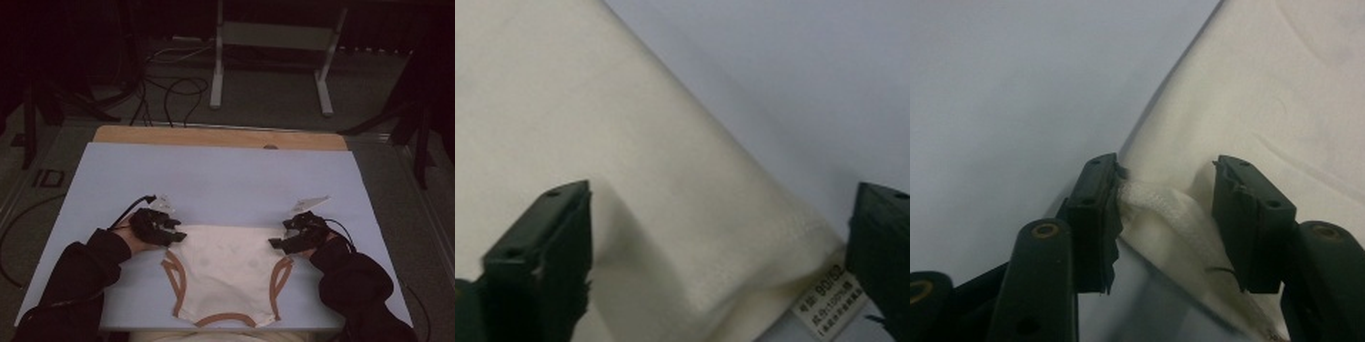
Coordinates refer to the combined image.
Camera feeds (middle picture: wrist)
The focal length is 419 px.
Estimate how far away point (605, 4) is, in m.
0.150
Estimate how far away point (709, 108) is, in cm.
12.9
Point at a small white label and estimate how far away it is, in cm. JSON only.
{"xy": [832, 306], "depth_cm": 10.4}
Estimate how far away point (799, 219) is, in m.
0.102
